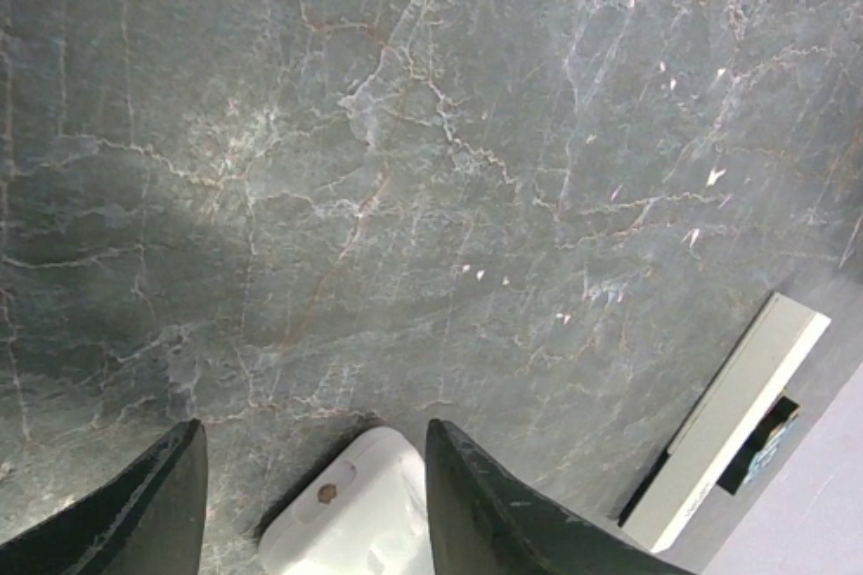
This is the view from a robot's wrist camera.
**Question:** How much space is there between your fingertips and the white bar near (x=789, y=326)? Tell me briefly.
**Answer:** 32.3 centimeters in a straight line.

